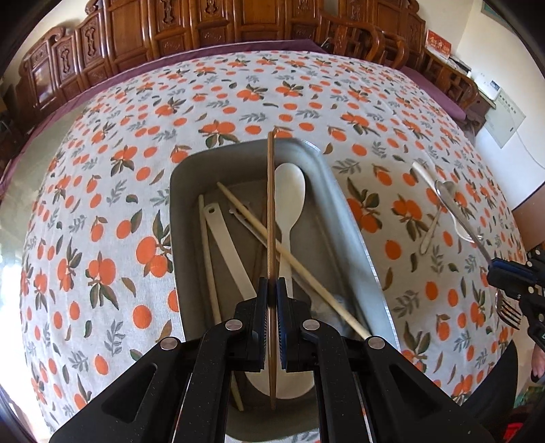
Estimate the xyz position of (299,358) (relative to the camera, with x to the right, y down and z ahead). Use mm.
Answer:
(10, 45, 64)

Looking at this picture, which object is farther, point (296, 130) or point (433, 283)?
point (296, 130)

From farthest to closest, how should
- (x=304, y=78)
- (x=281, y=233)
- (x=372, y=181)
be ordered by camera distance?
1. (x=304, y=78)
2. (x=372, y=181)
3. (x=281, y=233)

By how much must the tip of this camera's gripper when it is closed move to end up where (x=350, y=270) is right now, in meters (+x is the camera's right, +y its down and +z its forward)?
(0.061, -0.005, 0.022)

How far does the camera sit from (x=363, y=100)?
1.016 feet

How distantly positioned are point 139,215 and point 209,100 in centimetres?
21.7

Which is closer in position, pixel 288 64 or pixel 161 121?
pixel 161 121

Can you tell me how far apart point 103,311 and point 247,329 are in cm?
17.2

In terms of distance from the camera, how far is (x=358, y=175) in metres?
0.224

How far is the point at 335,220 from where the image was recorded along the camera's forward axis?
0.163 metres

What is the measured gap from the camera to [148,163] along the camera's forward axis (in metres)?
0.219

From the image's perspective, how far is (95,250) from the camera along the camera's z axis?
168 mm

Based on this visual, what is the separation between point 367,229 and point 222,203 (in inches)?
5.67

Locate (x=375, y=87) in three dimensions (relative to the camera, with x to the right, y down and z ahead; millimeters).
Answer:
(237, -329, 351)

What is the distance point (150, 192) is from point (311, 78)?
361 millimetres

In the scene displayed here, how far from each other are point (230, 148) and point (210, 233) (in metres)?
0.076

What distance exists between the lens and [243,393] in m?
0.127

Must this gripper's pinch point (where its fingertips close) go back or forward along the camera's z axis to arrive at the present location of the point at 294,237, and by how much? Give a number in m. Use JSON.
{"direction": "forward", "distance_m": 0.056}

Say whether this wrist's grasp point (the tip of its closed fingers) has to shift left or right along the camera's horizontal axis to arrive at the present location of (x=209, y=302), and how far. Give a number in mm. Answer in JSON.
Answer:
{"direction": "left", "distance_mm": 50}

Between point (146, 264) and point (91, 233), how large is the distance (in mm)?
97

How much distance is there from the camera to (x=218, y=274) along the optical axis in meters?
0.168

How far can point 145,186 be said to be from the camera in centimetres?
20.4

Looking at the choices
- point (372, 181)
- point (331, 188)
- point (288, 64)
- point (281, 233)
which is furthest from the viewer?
point (288, 64)

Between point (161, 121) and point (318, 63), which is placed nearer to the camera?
point (161, 121)

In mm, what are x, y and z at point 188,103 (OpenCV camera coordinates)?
(-137, -209, 275)

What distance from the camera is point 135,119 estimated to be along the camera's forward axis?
262 millimetres

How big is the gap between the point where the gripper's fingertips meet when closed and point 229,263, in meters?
0.051
